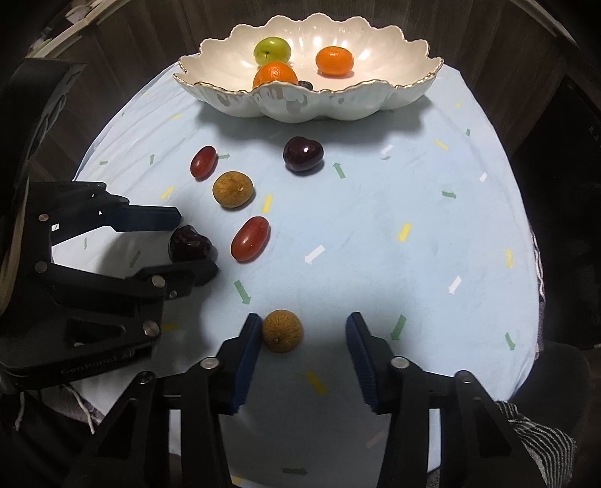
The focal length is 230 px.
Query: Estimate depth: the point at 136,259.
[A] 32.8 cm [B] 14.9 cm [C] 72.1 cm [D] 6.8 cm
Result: B
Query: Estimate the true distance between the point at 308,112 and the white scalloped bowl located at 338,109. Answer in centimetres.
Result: 2.2 cm
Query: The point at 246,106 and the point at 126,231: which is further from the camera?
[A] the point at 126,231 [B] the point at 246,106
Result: B
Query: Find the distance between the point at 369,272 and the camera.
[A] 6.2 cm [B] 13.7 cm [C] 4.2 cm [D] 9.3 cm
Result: B
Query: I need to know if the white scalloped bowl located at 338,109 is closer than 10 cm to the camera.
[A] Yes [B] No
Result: B
